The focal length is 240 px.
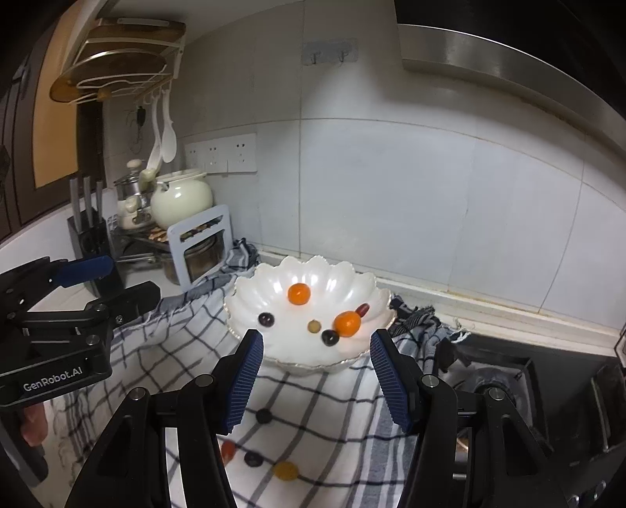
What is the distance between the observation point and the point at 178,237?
16.62 inches

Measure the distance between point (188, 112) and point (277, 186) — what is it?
364 millimetres

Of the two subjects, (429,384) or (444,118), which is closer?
(429,384)

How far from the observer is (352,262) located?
0.52 metres

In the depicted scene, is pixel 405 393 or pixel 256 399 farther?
pixel 256 399

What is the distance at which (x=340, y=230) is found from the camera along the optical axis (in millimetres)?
494

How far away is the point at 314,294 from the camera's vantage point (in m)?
0.49

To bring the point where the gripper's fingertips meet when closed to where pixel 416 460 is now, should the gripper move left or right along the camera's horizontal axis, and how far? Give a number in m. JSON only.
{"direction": "right", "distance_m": 0.025}

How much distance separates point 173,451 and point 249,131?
0.60 m

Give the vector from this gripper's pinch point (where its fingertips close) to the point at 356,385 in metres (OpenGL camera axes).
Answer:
(0.056, -0.131, -0.185)

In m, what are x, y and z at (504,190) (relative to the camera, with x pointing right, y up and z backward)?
(0.336, 0.139, -0.319)

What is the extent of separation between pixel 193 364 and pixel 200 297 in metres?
0.18

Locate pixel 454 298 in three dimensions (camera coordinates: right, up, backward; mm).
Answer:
(286, -63, -440)

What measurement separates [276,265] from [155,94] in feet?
1.87

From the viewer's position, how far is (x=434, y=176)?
1.207 ft

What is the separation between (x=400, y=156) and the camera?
37.8cm

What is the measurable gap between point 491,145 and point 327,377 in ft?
1.55

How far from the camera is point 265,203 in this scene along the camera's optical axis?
536 millimetres

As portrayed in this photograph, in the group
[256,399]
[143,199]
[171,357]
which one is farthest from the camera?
[143,199]

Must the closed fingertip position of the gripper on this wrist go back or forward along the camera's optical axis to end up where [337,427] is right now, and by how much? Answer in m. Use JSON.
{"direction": "forward", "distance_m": 0.132}

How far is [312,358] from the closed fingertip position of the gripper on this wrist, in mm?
251

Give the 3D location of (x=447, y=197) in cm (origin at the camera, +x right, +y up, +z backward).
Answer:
(23.4, 12.8, -37.5)

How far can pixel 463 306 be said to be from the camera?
1.430 feet

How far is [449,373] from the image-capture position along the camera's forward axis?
314mm

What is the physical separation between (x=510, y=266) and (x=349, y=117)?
42.9cm

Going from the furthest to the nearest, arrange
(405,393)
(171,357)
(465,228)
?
1. (465,228)
2. (171,357)
3. (405,393)

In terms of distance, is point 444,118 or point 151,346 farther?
point 151,346
